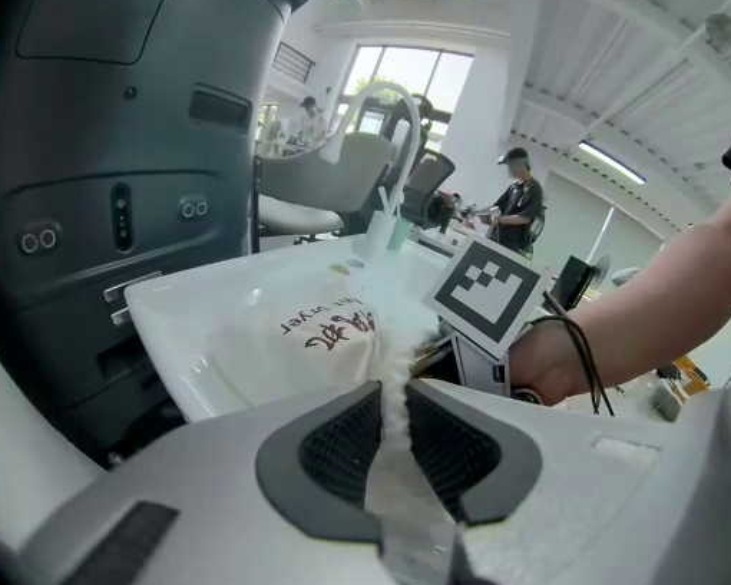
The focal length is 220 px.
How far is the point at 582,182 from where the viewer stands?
9.820ft

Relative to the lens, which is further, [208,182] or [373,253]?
[373,253]

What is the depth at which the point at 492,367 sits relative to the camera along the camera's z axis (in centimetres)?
11.6

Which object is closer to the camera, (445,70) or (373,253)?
(373,253)

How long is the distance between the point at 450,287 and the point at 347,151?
1.972 feet

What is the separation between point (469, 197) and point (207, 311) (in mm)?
5143

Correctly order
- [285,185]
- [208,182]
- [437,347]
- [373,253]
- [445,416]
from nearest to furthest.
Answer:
1. [445,416]
2. [437,347]
3. [208,182]
4. [373,253]
5. [285,185]

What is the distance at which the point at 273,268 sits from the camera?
0.317 metres

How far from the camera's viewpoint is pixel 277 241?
787 millimetres

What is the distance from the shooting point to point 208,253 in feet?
1.197

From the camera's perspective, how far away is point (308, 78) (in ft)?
14.870

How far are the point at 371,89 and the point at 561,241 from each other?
566.1 centimetres

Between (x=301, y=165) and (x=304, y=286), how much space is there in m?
0.434

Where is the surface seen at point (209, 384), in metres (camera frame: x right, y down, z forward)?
(-0.128, 0.078, 0.157)

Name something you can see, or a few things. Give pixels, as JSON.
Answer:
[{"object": "cloth", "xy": [317, 333]}]

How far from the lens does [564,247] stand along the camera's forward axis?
3.682 metres

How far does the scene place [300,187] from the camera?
60.2 centimetres

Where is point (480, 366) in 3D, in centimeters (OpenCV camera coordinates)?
(6.9, 4.7, 12.0)
